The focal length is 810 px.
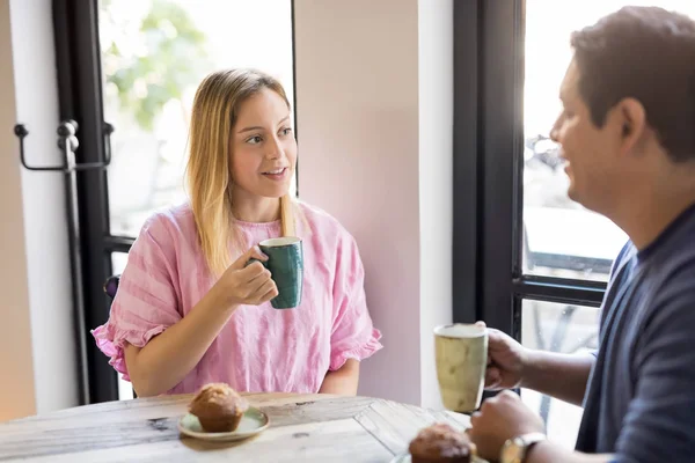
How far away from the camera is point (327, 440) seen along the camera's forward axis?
1369mm

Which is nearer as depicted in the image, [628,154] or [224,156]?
[628,154]

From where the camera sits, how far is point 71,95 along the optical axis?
2764mm

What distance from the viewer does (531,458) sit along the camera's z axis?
3.49 feet

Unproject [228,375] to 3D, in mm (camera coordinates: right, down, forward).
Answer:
(-270, 328, 1845)

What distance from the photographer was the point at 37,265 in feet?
8.95

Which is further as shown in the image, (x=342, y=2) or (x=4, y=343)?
(x=4, y=343)

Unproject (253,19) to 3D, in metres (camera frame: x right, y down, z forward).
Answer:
(-0.27, -0.62, 2.35)

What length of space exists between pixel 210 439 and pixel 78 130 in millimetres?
1729

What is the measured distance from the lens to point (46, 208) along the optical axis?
9.00 ft

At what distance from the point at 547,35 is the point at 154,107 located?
4.39 feet

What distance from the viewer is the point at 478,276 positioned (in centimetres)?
207

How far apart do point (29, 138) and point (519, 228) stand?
1.65m

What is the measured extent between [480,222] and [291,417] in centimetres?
81

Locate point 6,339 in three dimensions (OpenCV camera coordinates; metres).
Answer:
(-1.17, 0.37, 2.79)

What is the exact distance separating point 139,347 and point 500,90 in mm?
1039

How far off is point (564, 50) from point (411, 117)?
0.38m

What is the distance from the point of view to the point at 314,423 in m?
1.44

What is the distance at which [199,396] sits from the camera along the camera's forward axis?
4.66ft

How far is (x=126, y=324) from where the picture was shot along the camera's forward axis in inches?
71.3

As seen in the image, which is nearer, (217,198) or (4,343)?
(217,198)

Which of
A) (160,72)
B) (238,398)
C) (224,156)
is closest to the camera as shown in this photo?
(238,398)

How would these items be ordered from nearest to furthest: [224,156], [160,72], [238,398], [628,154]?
[628,154]
[238,398]
[224,156]
[160,72]
